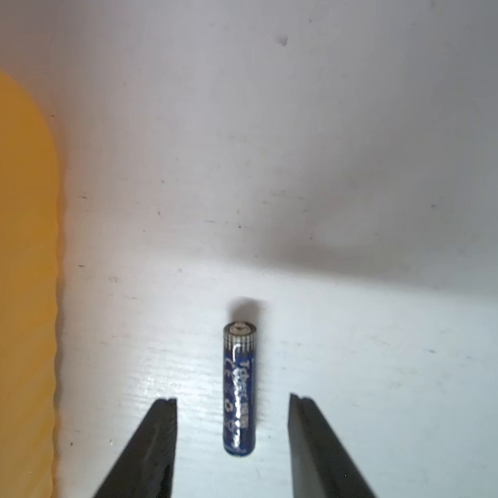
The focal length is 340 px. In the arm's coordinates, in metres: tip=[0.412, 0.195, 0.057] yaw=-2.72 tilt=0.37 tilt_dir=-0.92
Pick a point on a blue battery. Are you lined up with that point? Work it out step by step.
Blue battery: pixel (238, 389)
Going straight down, the gripper lands at: (237, 356)
Gap right in the picture ≈ 0.001 m
Gap up in the picture ≈ -0.012 m
Picture right, in the arm's axes = (cos(yaw), sin(yaw)) = (cos(-2.72), sin(-2.72)) = (-0.912, -0.409)
Picture up, in the arm's axes = (-sin(yaw), cos(yaw)) = (0.409, -0.912)
Move = gap right × picture right + gap up × picture up = 0.001 × (-0.912, -0.409) + (-0.012) × (0.409, -0.912) = (-0.006, 0.011) m
New position = tip + move = (0.412, 0.195) + (-0.006, 0.011) = (0.406, 0.206) m
Length of the move = √((-0.006)² + 0.011²) = 0.013 m
Lined up (within 0.02 m)? 0.013 < 0.02, so yes
